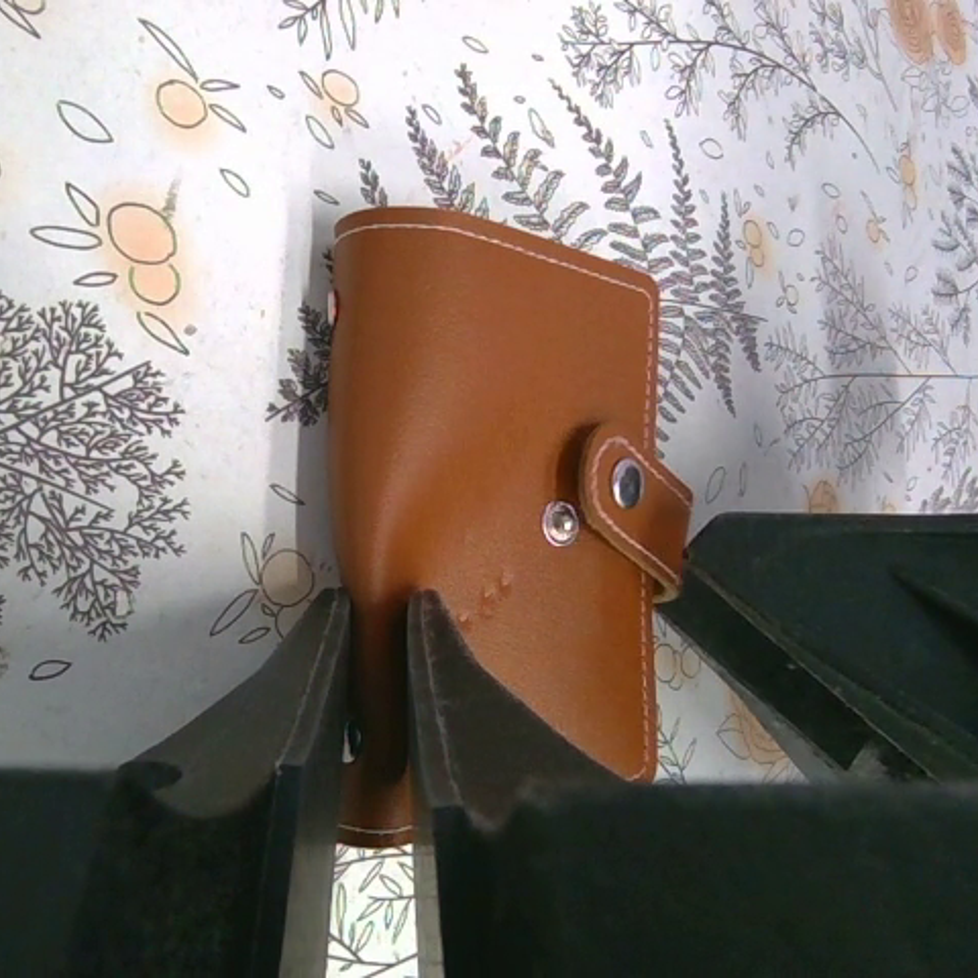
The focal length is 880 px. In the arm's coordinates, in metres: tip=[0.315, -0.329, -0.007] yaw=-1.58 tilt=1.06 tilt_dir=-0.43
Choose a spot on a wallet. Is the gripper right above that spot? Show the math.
Wallet: pixel (508, 498)
Spot straight below the gripper: (349, 605)
Offset right in the image ≈ 0.024 m
Offset up in the image ≈ 0.019 m
Image right, in the arm's axes = (cos(yaw), sin(yaw)) = (cos(-1.58), sin(-1.58)) = (-0.009, -1.000)
Image up, in the arm's axes = (-sin(yaw), cos(yaw)) = (1.000, -0.009)
Move = offset right × image right + offset up × image up = 0.024 × (-0.009, -1.000) + 0.019 × (1.000, -0.009) = (0.019, -0.024) m
New position = tip + move = (0.315, -0.329) + (0.019, -0.024) = (0.334, -0.353) m
Distance to move = √(0.019² + (-0.024)²) = 0.031 m
Lined up (within 0.02 m)? 0.031 ≥ 0.02, so no
